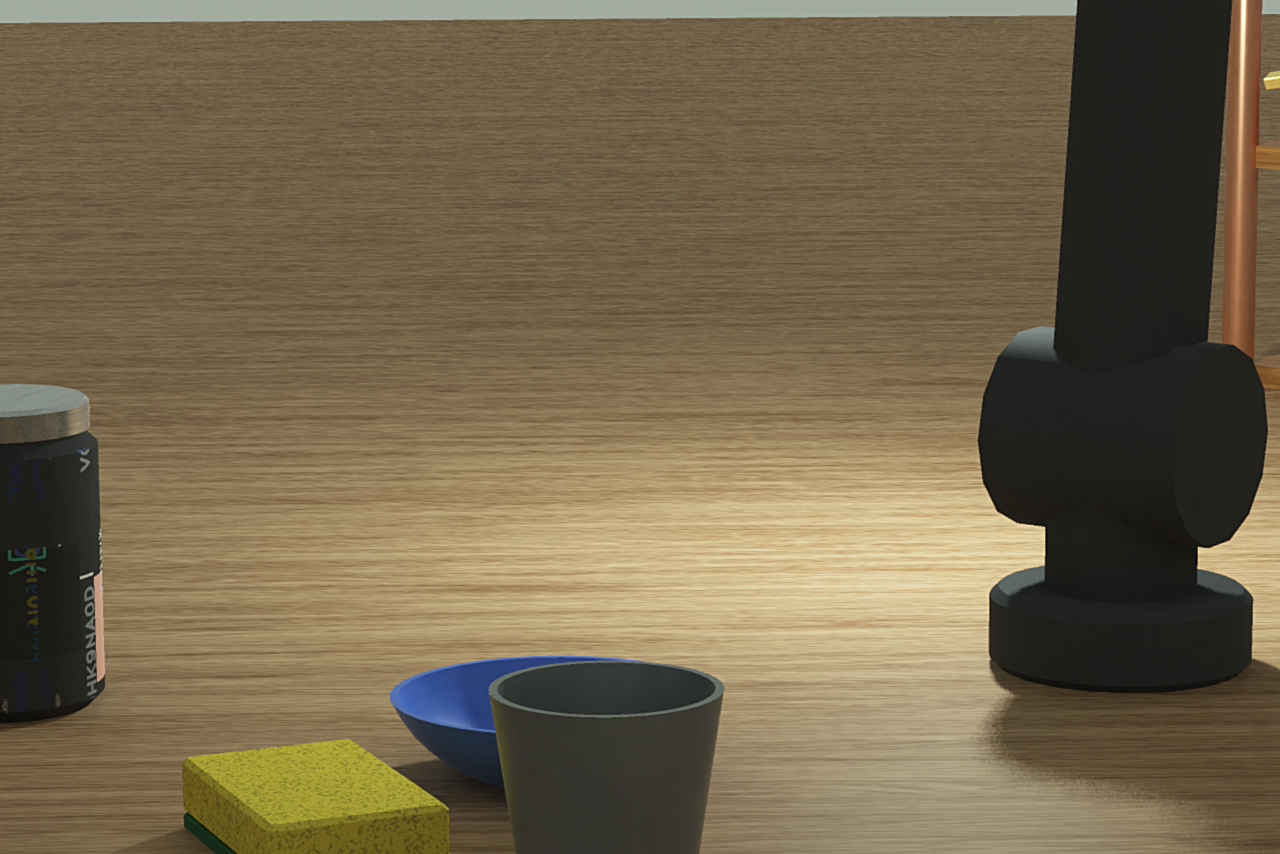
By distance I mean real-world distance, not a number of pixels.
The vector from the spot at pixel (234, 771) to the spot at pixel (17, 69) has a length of 3.6 meters.
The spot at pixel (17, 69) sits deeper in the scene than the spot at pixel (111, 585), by 3.1 meters.
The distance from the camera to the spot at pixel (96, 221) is 3.3 meters.
